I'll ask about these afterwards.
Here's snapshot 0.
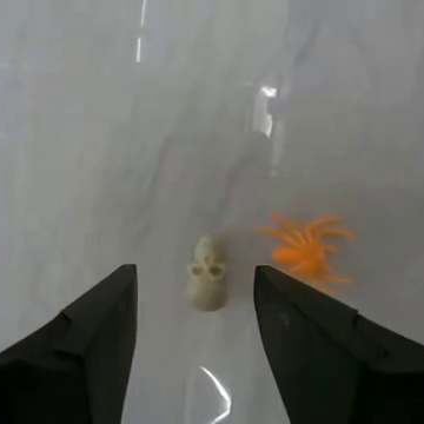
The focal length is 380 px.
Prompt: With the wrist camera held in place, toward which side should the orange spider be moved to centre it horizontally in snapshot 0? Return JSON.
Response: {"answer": "left"}

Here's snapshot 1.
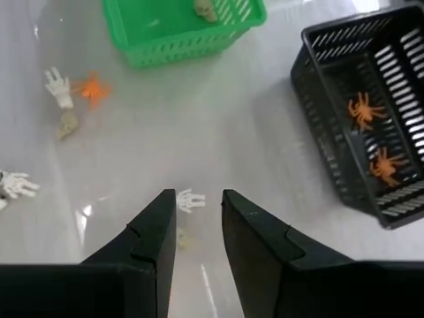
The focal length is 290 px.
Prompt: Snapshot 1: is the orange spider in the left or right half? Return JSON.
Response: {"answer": "right"}

